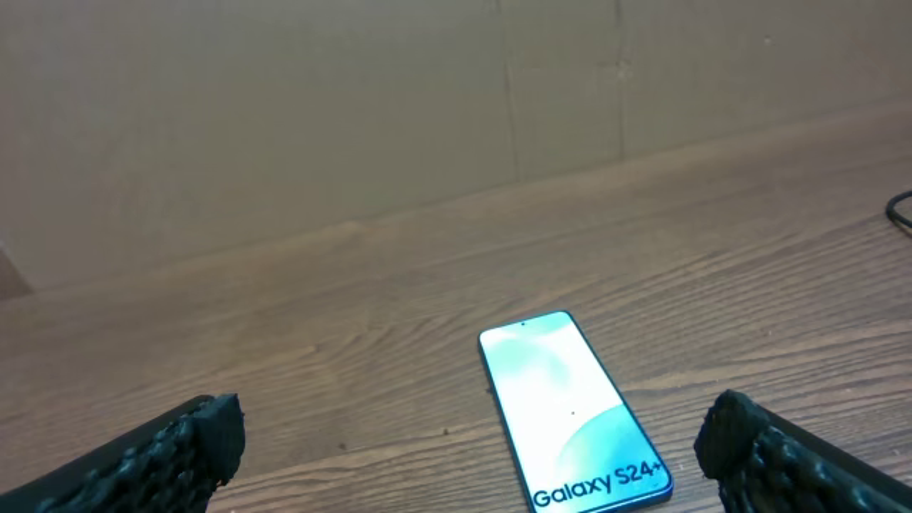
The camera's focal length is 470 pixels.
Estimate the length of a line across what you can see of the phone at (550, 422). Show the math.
Actual span ≈ 7.3 cm
Endpoints: (509, 436), (623, 400)
Apparent span = √((623 - 509)² + (436 - 400)²) = 120 px
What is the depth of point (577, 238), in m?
0.476
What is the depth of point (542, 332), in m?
0.348
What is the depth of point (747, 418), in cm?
8.3
